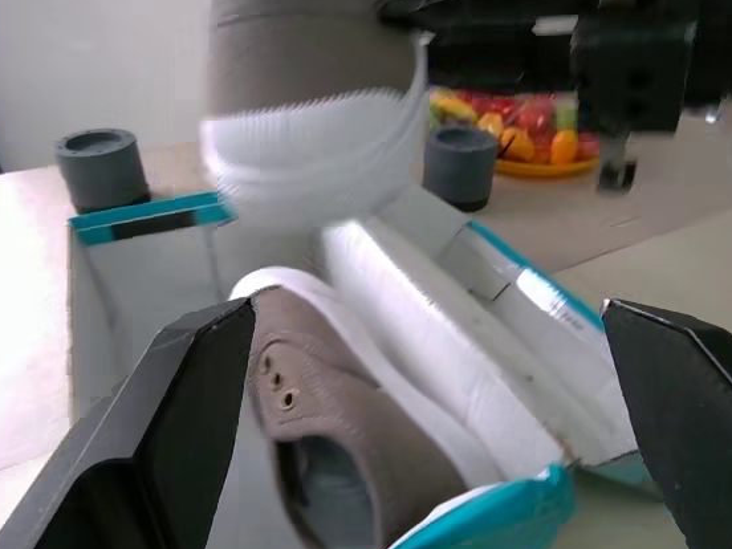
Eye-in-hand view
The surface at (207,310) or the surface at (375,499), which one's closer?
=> the surface at (207,310)
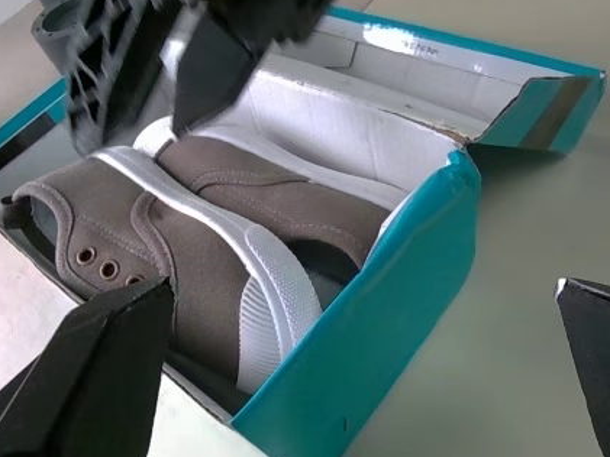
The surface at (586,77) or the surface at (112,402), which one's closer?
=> the surface at (112,402)
